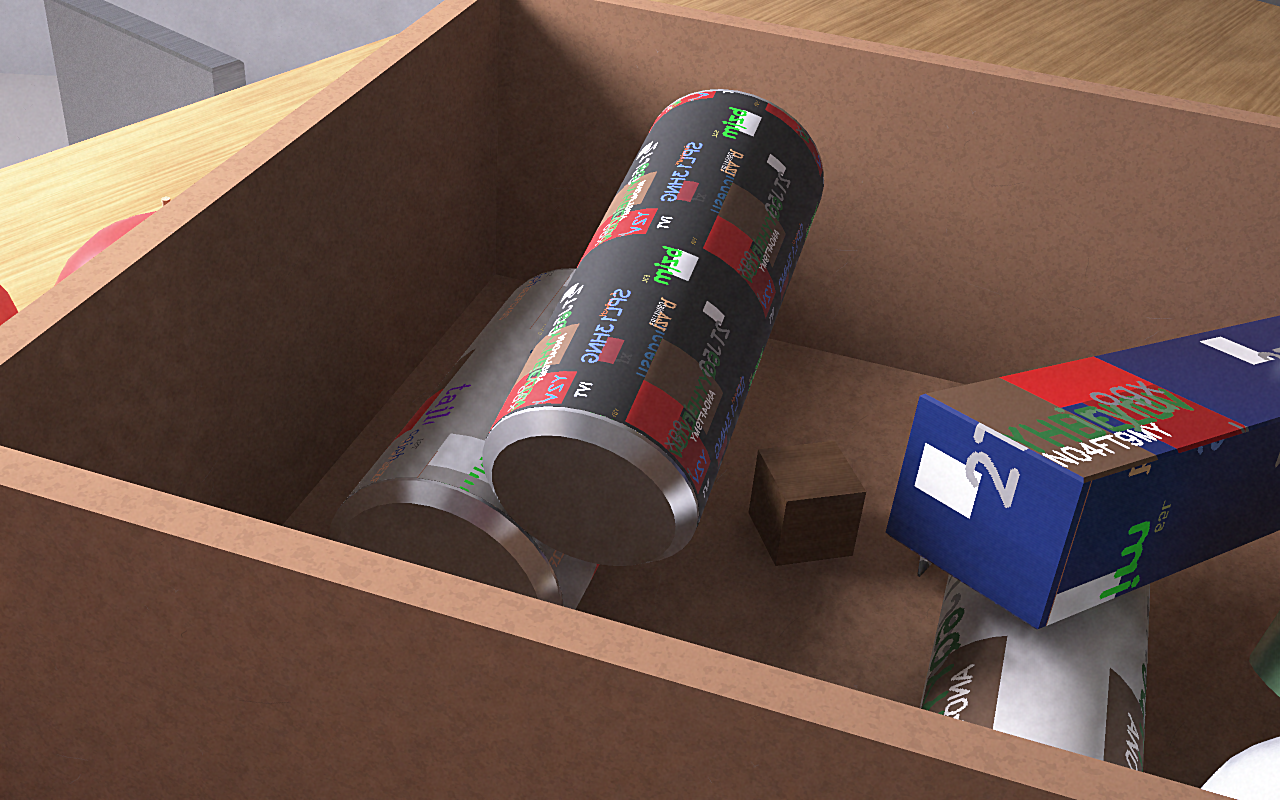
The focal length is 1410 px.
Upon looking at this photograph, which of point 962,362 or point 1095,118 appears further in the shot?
point 962,362

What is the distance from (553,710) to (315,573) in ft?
0.154

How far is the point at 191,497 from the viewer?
1.214 ft

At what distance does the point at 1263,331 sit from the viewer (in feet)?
1.353

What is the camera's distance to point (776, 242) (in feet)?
1.196

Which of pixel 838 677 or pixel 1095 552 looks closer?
pixel 1095 552

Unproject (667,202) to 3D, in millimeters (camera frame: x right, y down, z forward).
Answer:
(7, -50, 356)

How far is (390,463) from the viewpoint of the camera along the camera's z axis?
0.358 metres

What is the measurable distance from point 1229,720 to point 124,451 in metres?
0.300

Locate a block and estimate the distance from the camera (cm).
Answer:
(806, 502), 41.5 cm

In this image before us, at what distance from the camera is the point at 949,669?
1.115 ft

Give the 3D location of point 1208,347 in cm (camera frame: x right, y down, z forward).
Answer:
(15.8, -1.5, 39.1)

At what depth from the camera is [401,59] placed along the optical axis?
0.428m

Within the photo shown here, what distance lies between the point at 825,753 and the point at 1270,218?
304 mm

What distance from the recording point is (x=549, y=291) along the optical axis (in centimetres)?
42.4

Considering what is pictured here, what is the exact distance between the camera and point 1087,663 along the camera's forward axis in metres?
0.329

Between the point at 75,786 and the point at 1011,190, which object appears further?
the point at 1011,190

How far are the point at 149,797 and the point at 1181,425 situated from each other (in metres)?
0.247
